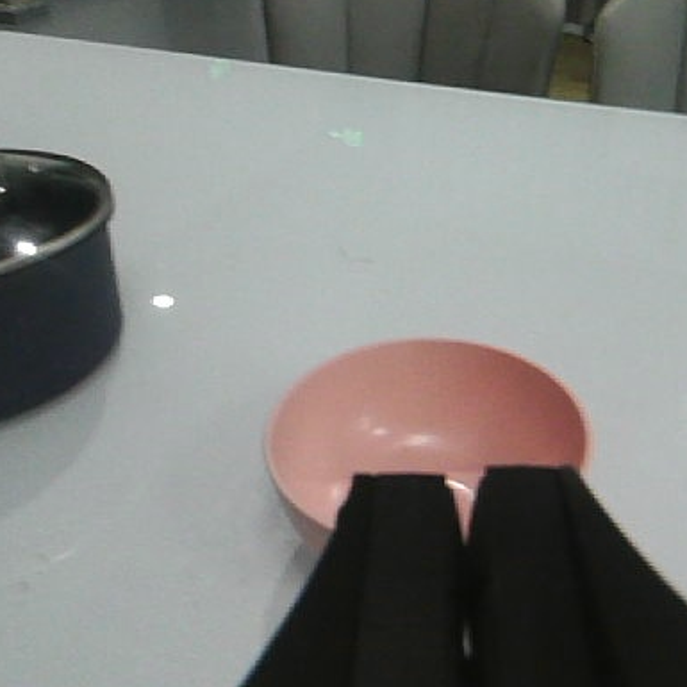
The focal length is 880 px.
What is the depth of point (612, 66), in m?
1.212
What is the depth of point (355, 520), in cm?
10.0
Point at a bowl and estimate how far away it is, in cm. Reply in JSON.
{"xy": [446, 407], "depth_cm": 41.8}
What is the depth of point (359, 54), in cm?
143.4
